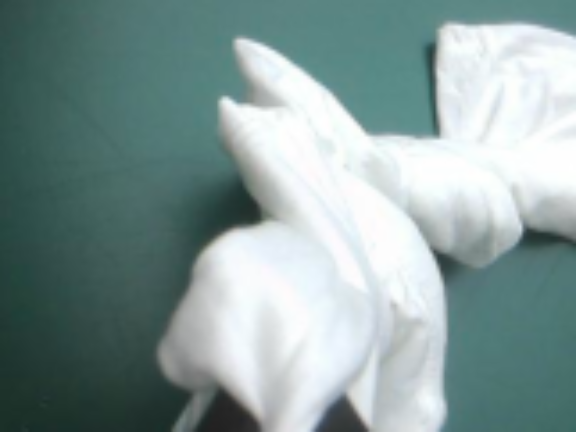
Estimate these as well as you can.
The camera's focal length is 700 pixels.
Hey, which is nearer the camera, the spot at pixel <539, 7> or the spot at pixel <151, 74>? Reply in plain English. The spot at pixel <151, 74> is nearer.
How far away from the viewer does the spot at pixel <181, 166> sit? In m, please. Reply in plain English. Looks like 0.382 meters.
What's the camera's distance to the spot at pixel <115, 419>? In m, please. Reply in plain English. Around 0.342 meters.
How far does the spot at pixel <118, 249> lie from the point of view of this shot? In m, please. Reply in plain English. 0.363 meters, roughly.
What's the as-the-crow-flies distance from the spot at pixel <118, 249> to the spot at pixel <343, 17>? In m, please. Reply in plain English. I get 0.193 meters.
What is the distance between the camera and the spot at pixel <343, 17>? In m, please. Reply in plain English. Its depth is about 0.427 meters.
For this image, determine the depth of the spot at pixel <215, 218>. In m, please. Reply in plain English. Around 0.378 meters.
